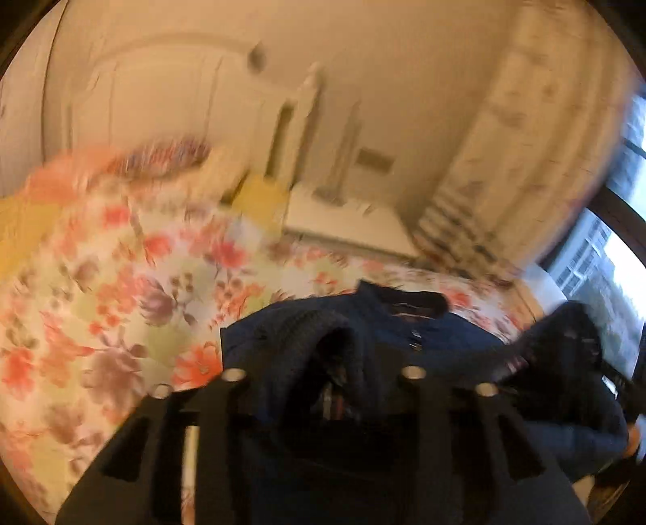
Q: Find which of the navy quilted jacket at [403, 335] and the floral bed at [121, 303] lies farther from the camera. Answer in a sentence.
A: Comparing the navy quilted jacket at [403, 335] with the floral bed at [121, 303], the object at greater depth is the navy quilted jacket.
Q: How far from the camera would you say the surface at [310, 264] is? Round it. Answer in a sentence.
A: In camera coordinates, the surface at [310, 264] has a depth of 47 centimeters.
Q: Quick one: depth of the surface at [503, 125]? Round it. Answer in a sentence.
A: From the viewpoint of this photo, the surface at [503, 125] is 67 centimeters away.
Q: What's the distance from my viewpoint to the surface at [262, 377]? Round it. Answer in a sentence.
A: The surface at [262, 377] appears at a camera distance of 8 centimeters.
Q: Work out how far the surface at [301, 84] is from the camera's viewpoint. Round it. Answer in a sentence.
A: Relative to the camera, the surface at [301, 84] sits at a depth of 83 centimeters.
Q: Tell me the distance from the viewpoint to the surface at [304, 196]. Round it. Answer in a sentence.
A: The picture puts the surface at [304, 196] at a depth of 104 centimeters.
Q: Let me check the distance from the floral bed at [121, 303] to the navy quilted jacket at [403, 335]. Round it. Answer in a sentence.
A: The real-world distance between the floral bed at [121, 303] and the navy quilted jacket at [403, 335] is approximately 41 centimeters.
